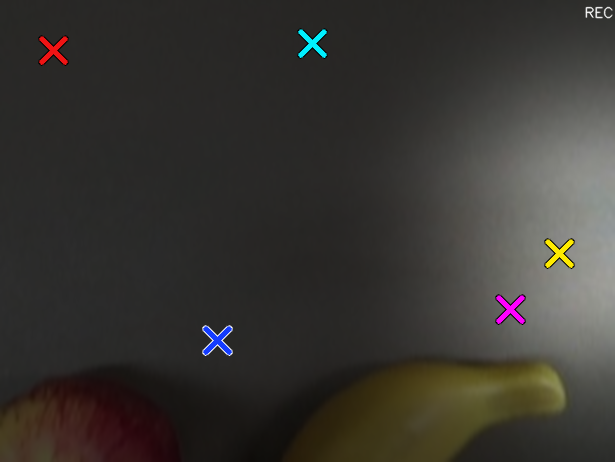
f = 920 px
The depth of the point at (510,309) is 32cm.
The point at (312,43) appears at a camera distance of 33cm.
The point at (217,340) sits 32cm from the camera.
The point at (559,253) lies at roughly 32cm from the camera.
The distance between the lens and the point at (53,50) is 32cm.
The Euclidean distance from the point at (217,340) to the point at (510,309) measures 10cm.
